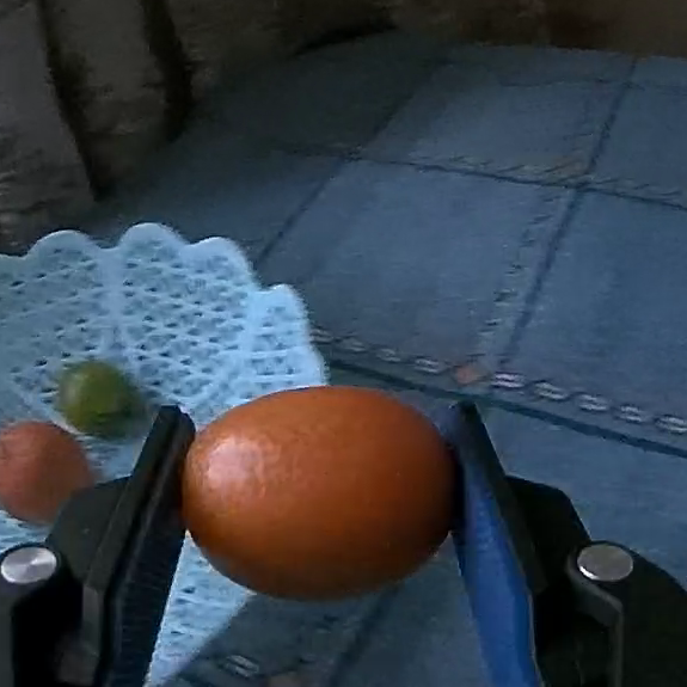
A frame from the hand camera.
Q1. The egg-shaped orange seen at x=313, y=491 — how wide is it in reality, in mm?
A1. ~38 mm

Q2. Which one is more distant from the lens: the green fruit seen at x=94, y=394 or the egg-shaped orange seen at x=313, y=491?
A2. the green fruit

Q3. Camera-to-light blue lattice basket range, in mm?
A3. ~284 mm

